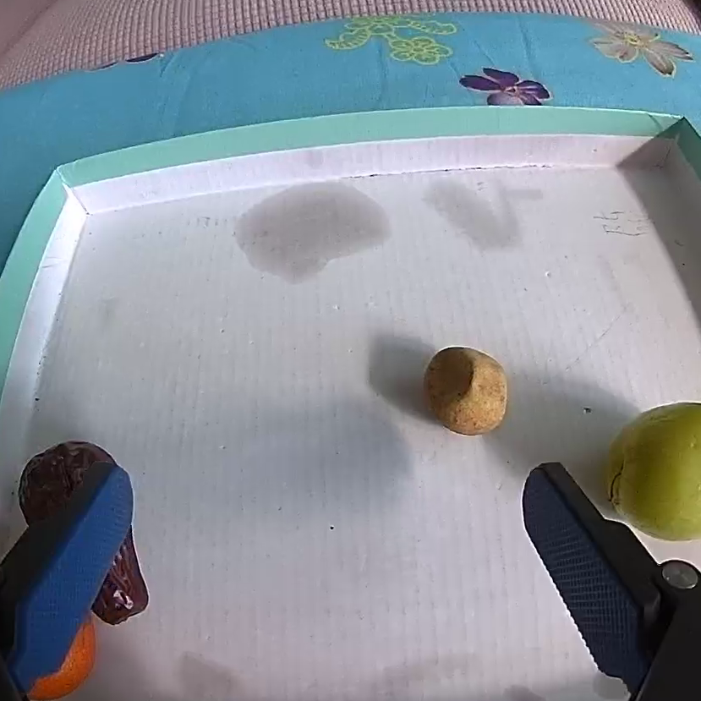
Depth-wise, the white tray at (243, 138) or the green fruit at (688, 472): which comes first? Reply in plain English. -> Between the white tray at (243, 138) and the green fruit at (688, 472), the one more in the foreground is the green fruit.
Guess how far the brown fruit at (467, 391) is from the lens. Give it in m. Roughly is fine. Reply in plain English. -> Seen from the camera, the brown fruit at (467, 391) lies at a depth of 0.14 m.
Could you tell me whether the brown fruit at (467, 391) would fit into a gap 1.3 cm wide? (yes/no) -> No
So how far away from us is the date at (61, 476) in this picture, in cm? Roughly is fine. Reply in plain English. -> The distance from the camera to the date at (61, 476) is 13 cm.
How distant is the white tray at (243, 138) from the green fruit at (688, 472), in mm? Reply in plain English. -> The distance from the green fruit at (688, 472) to the white tray at (243, 138) is 194 mm.
